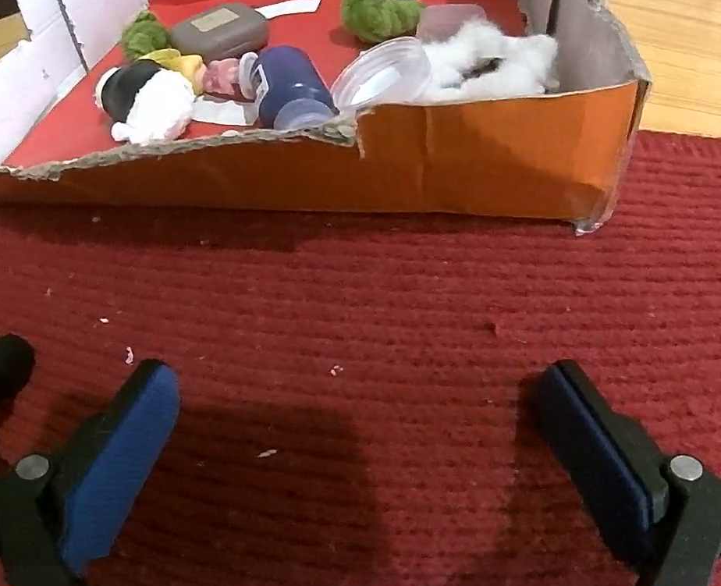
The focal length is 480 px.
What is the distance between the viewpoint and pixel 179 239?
156mm

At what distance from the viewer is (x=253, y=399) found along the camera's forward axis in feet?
0.401

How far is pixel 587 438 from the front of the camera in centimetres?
8.5

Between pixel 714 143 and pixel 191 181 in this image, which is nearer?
pixel 191 181

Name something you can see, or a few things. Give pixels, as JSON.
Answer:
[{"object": "clear plastic container", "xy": [383, 72]}]

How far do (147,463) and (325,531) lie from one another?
0.043 meters

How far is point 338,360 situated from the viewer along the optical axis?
0.127 meters

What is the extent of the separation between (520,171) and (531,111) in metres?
0.023

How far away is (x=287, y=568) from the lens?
0.321 ft

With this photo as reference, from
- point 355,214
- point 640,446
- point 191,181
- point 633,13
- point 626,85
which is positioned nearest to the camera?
point 640,446

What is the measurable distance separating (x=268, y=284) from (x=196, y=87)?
11.2 centimetres

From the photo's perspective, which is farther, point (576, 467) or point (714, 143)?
point (714, 143)

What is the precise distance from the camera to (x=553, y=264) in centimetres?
13.5

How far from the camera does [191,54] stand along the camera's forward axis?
0.204 meters

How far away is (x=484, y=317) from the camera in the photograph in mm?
129

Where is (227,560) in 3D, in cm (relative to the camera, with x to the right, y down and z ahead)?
(-3.1, 6.5, 9.9)

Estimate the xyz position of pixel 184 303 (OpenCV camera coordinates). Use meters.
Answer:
(-0.054, 0.004, 0.141)

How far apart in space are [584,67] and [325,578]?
0.581 ft
